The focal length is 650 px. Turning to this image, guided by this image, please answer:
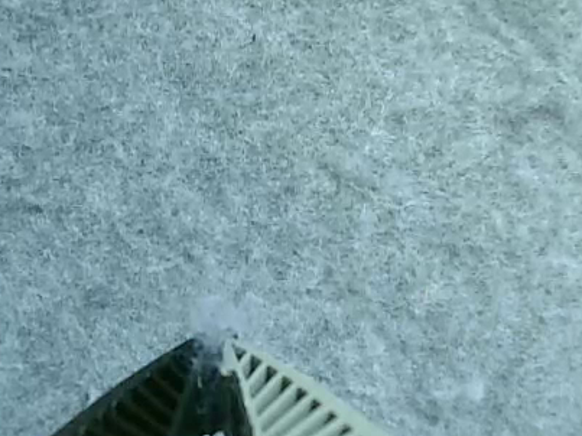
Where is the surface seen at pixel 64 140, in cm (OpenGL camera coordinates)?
(-6.3, 2.1, -17.9)

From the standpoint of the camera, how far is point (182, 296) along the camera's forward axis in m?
0.169

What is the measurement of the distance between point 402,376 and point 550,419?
1.53 inches

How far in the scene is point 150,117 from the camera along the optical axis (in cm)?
18.1

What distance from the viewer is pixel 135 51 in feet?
0.607

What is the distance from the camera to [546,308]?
0.568 ft

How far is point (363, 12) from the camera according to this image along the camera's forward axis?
190 millimetres

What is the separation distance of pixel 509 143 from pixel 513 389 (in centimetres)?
6.6

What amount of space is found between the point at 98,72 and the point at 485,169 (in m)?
0.110

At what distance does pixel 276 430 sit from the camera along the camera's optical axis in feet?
0.334

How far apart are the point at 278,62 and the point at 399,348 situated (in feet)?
0.280

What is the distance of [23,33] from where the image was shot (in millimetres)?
185

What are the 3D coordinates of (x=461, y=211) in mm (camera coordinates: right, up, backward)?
(46, 2, -178)

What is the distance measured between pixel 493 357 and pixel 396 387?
0.086 ft

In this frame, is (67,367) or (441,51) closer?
(67,367)

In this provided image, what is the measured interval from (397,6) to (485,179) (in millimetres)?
56

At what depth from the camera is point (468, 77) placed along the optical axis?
0.187 m

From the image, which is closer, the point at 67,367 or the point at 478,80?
the point at 67,367

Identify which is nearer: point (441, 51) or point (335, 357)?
point (335, 357)

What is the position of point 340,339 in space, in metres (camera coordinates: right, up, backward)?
(0.013, -0.032, -0.168)

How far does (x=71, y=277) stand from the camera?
170mm
